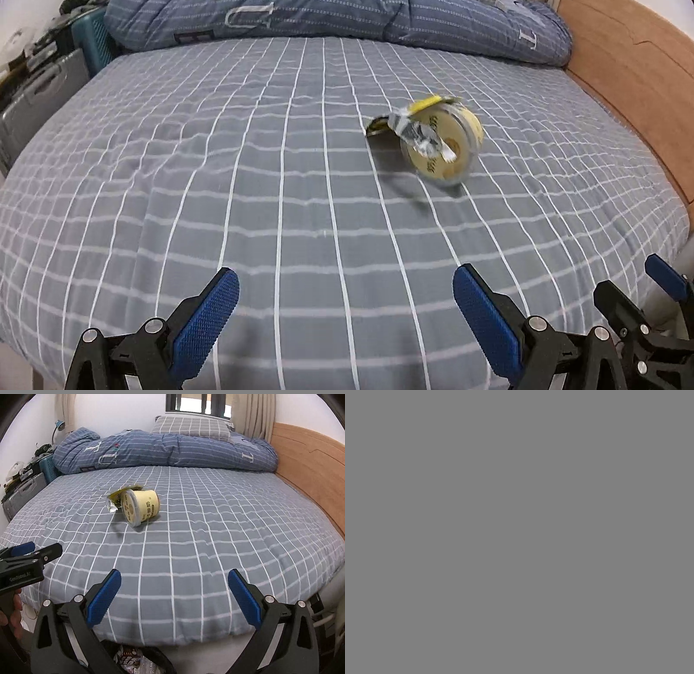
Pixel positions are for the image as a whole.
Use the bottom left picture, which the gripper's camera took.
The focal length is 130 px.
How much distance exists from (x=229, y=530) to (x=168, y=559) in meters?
0.17

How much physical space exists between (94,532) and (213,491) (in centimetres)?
42.8

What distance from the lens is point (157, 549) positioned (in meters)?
0.25

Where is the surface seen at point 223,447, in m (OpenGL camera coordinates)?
(0.321, 0.578, -0.703)

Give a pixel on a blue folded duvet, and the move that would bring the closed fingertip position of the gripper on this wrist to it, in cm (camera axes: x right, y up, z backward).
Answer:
(164, 452), offset (-7.0, 53.3, -56.6)

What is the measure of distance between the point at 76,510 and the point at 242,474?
38.25 inches

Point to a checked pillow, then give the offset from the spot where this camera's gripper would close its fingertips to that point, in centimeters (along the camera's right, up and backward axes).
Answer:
(192,428), offset (12.2, 82.1, -62.3)

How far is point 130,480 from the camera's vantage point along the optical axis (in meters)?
0.56

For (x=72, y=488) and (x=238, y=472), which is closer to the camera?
(x=72, y=488)

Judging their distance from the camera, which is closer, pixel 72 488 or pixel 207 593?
pixel 207 593

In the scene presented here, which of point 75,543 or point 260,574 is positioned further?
point 75,543

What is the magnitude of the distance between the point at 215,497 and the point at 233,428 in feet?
3.65

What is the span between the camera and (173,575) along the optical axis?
202 mm

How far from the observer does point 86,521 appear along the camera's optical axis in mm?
310

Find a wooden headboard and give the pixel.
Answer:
[310, 465]

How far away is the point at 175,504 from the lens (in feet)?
1.25

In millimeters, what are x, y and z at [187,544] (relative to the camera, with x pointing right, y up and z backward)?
(23, -21, -259)

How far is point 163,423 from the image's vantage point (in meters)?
0.80

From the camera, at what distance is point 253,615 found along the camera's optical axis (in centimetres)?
6.0

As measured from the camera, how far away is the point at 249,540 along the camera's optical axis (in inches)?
11.15
